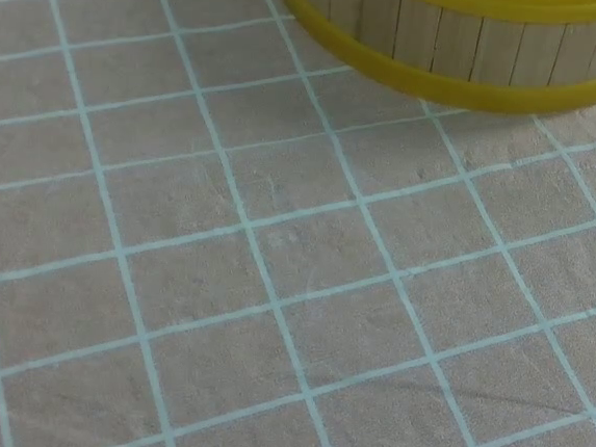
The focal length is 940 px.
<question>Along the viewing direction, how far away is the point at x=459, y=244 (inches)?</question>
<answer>15.2 inches</answer>
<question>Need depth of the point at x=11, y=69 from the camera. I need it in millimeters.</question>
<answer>434 millimeters</answer>
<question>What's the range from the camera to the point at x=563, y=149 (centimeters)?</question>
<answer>42.7 centimeters</answer>
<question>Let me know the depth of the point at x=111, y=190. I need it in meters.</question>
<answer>0.392 meters</answer>
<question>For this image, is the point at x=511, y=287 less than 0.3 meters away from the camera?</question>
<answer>nope</answer>
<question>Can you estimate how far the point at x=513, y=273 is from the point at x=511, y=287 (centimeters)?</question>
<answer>0.7 centimeters</answer>
